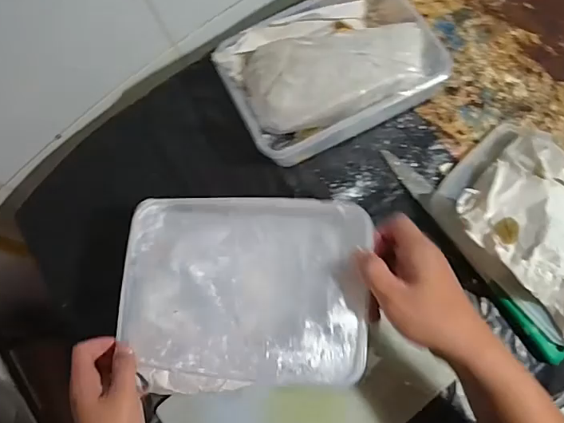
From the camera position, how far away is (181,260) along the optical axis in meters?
0.47

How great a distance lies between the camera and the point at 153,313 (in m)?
0.47

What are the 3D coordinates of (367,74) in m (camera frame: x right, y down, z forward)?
(0.093, -0.151, 0.518)

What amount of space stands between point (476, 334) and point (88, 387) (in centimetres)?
34.2

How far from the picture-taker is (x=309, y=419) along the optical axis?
0.51 metres

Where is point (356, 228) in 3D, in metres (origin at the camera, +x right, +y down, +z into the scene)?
(0.067, 0.015, 0.441)

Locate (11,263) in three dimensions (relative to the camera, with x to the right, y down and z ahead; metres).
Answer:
(-0.666, 0.117, 1.073)

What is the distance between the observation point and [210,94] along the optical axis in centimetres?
59.7

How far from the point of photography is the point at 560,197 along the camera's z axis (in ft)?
1.63

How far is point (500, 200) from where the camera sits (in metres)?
0.50

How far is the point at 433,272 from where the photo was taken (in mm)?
389

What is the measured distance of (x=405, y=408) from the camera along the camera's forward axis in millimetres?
496

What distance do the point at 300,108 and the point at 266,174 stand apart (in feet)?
0.31

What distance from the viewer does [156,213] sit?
19.32 inches
